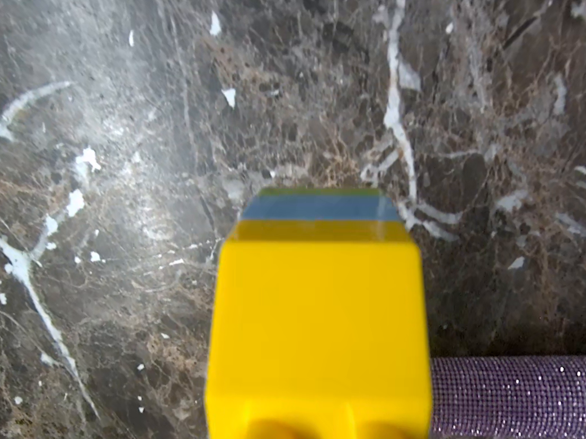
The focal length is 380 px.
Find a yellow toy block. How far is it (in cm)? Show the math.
Pixel: (316, 379)
Opposite edges: (209, 347), (427, 349)
Apparent span = √((427 - 209)² + (349 - 347)²) = 218 px
Real span ≈ 3.0 cm
Distance = focal length × real span / apparent span = 380 × 3.0 / 218 = 5.2 cm
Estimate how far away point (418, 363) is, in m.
0.052
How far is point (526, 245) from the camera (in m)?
0.195
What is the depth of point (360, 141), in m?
0.185
